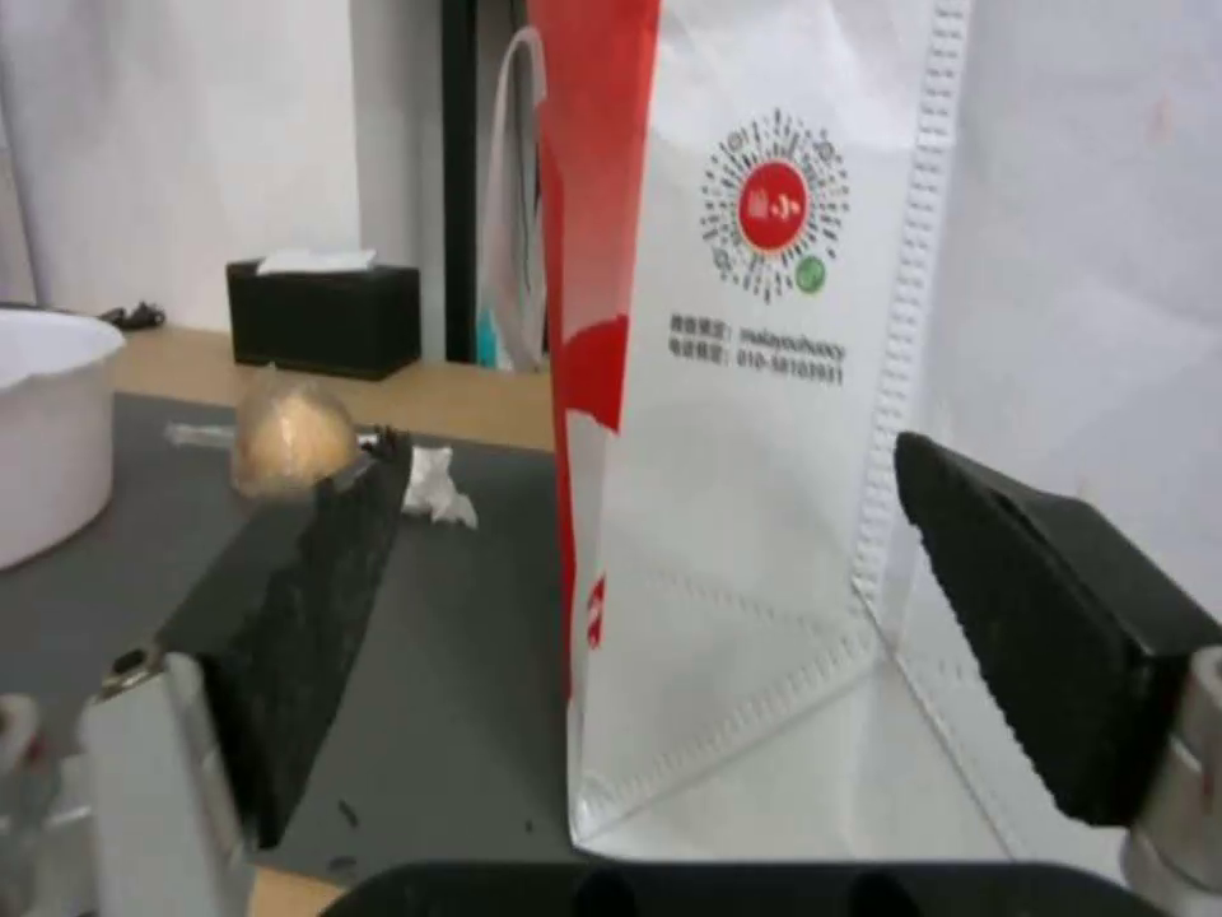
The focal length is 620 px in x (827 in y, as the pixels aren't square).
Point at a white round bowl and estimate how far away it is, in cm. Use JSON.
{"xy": [46, 428], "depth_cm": 38.5}
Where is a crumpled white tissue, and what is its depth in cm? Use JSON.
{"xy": [434, 484], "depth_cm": 47.4}
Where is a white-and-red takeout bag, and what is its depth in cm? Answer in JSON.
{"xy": [764, 420], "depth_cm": 20.5}
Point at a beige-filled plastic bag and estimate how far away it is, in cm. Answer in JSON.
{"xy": [292, 436], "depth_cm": 48.6}
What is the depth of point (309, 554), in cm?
8.9
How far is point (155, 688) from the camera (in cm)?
6.7
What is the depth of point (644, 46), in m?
0.20
